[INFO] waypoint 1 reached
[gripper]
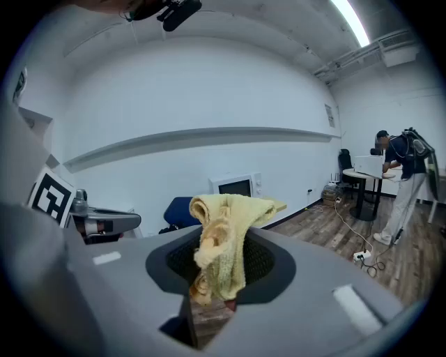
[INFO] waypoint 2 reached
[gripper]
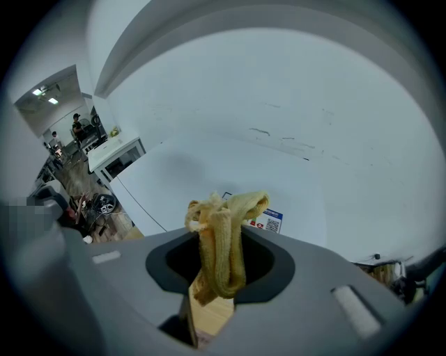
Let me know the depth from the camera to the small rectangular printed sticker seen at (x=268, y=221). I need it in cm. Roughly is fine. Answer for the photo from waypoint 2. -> 13 centimetres.
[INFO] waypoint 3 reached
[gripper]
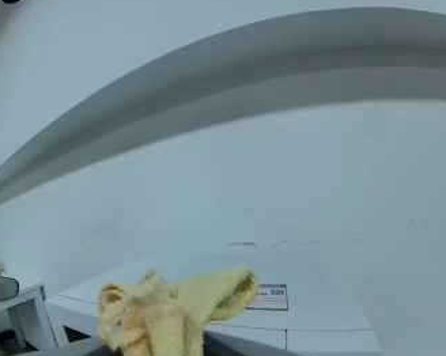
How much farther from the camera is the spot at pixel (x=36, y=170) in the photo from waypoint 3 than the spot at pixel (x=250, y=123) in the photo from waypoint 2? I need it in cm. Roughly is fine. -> 50 centimetres.
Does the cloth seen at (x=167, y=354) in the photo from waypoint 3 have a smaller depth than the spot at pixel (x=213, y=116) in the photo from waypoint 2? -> Yes.
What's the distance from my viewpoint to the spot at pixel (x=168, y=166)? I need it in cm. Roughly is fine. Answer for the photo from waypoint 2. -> 22 centimetres.
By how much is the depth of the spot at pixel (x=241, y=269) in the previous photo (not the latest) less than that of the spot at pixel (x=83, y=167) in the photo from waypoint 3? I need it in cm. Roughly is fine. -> 68 centimetres.
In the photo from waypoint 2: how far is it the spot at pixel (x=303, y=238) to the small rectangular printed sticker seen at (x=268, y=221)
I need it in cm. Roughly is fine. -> 5 centimetres.
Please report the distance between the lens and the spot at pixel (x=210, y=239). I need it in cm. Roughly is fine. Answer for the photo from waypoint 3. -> 59 centimetres.
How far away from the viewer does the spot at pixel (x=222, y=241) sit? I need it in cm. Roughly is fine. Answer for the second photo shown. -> 7 centimetres.
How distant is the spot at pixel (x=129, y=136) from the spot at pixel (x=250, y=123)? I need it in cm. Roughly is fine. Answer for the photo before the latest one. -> 137 centimetres.
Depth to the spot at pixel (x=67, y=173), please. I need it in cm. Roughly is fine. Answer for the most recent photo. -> 78 centimetres.
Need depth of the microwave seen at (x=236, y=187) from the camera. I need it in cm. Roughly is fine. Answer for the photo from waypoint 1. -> 85 centimetres.
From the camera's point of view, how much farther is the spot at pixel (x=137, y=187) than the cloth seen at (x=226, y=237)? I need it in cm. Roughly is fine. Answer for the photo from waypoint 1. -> 93 centimetres.
